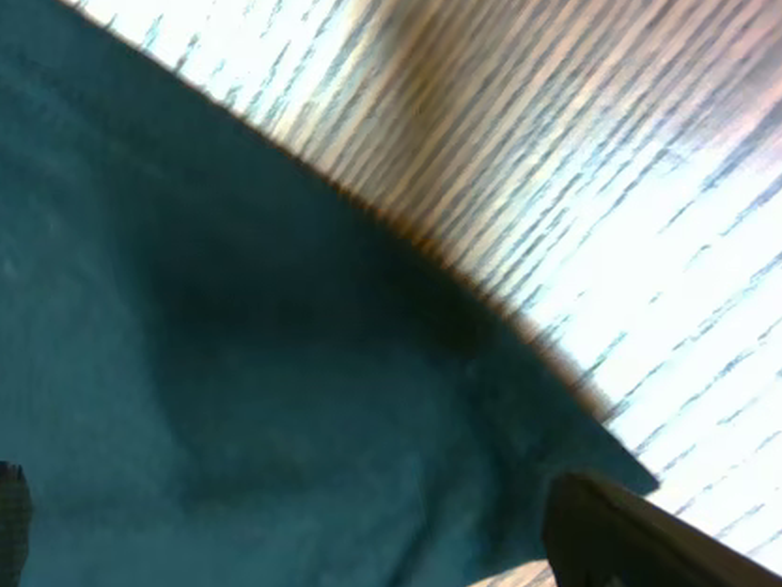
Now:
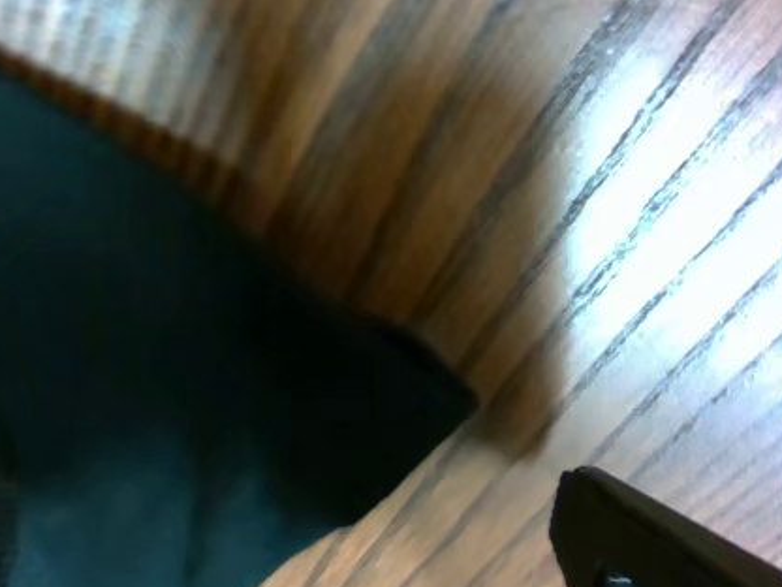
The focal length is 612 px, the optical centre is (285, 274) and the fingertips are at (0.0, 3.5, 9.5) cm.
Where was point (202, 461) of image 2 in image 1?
[432, 500]
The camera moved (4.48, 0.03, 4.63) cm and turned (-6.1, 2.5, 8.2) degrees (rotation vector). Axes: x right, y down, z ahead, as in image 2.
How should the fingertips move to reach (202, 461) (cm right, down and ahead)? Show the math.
In image 1: (432, 500)
Lens distortion: small
With the camera's turn undone = (432, 500) rotated by (6.1, -2.5, -8.2) degrees = (425, 407)
Parallax in x = 425 - 202 = 223 px
Pixels from centre = 425 - 285 = 140 px
Depth = (focal length * move right - pixels from centre * move ahead) / parallax = (612 * 4.48 - 140 * 4.63) / 223 = (2741.76 - 648.2) / 223 = 2093.56 / 223 = 9.4 cm
Right of the camera = (x - centre x) * depth / focal length = (202 - 285) * 9.4 / 612 = -1.3 cm
Down from the camera = (y - centre y) * depth / focal length = (461 - 274) * 9.4 / 612 = 2.9 cm
Offset = (right, down, depth) - fingertips = (-1.3, 2.9, 9.4) - (0.0, 3.5, 9.5) = (-1.3, -0.6, -0.1) cm
Is that point where the fingertips would close? yes
